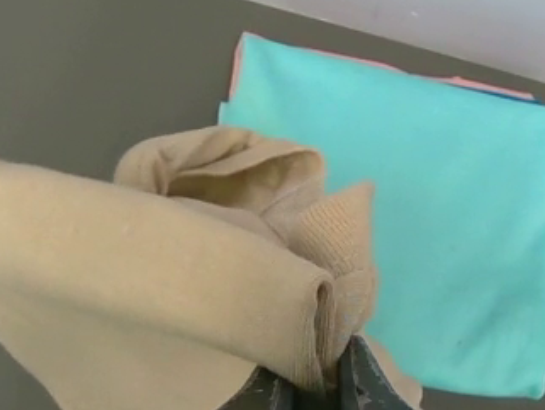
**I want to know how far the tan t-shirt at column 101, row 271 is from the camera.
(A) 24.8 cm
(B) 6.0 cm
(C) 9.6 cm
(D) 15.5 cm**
D

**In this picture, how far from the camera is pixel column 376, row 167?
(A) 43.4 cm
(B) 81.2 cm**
A

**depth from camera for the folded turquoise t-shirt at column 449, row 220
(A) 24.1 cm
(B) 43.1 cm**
B

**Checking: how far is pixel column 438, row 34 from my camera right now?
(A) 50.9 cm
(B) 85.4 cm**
A

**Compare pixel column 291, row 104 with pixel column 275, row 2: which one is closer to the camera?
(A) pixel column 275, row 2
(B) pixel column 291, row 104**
B

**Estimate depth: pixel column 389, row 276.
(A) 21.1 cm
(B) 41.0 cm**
B

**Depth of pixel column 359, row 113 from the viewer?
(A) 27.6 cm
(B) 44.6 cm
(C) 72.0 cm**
B

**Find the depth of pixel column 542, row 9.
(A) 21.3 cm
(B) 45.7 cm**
B

